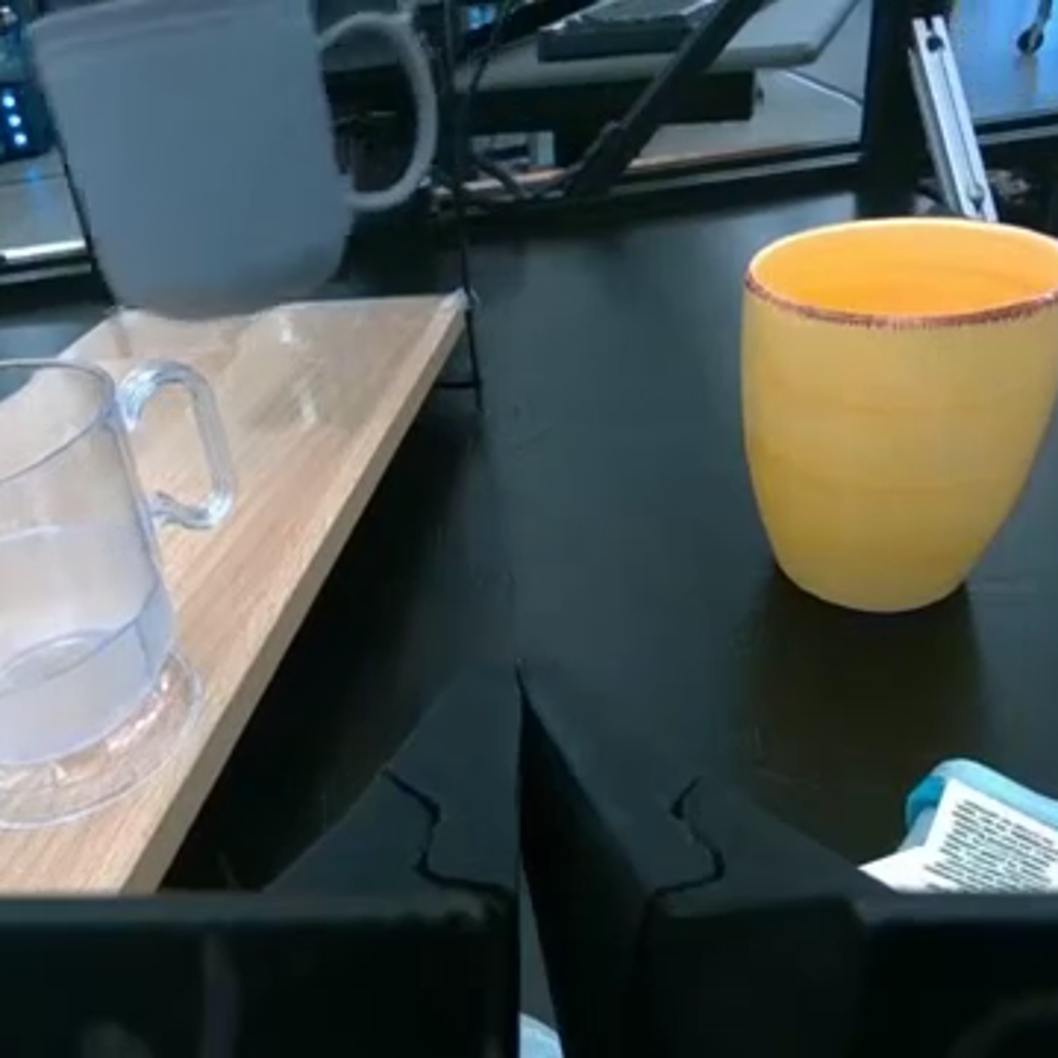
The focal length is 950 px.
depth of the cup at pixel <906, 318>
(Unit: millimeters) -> It's 239 mm away.
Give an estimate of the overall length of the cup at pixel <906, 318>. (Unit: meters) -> around 0.123 m
